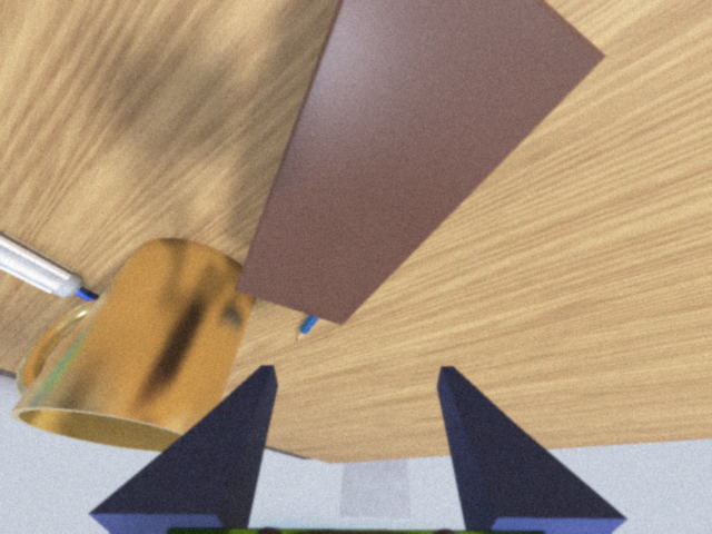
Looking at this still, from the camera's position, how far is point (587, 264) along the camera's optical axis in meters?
0.184

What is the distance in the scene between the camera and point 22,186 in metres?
0.167

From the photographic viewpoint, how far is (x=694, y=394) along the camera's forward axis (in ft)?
1.033

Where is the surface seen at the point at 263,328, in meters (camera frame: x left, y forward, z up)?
(0.083, 0.269, -0.055)

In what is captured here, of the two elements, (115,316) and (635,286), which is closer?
(115,316)

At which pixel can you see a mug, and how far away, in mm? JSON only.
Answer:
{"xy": [140, 350], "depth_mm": 143}

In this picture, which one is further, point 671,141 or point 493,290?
point 493,290

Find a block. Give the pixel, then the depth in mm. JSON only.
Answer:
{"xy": [402, 138], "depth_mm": 70}

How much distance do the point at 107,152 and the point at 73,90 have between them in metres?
0.028

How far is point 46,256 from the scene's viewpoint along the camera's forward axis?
20.8 cm

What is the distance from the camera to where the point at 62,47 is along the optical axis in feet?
0.379

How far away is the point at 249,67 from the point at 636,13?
13.4 cm

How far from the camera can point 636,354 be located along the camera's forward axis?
26.1cm

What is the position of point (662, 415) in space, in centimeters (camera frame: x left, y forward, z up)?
(-37.2, 36.6, -18.0)

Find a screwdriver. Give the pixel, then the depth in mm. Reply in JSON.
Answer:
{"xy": [40, 269], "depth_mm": 201}

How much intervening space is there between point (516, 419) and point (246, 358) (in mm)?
367

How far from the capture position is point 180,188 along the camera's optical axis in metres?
0.161

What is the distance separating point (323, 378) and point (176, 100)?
0.299 meters

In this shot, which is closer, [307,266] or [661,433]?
[307,266]

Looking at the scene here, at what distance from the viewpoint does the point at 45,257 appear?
20.6cm
